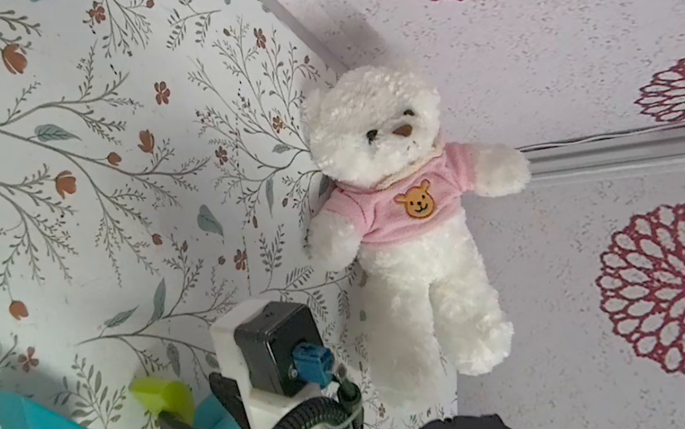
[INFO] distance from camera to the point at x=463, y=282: 61 cm
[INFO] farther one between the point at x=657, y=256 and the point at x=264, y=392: the point at x=657, y=256
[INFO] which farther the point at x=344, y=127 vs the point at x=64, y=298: the point at x=344, y=127
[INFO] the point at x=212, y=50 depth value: 45 cm
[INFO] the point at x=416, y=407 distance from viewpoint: 57 cm
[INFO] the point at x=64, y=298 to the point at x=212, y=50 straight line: 23 cm
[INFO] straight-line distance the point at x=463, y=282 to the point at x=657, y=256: 37 cm
